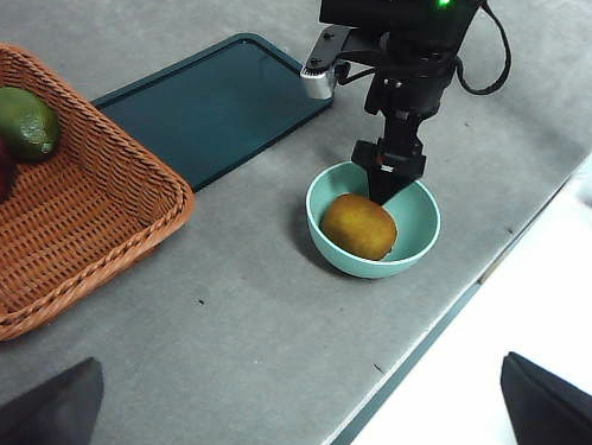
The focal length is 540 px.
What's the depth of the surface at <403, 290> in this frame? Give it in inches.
Roughly 19.3 in
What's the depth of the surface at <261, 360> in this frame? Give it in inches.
Roughly 16.9 in
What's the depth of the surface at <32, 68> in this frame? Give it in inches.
Roughly 20.5 in
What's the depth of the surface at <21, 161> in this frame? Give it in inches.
Roughly 19.8 in
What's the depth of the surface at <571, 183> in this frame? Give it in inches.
Roughly 24.0 in
